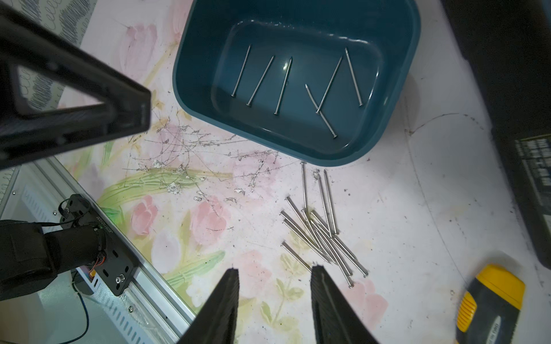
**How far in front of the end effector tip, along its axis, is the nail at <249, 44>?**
~25.6 cm

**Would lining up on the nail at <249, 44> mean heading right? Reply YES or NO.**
NO

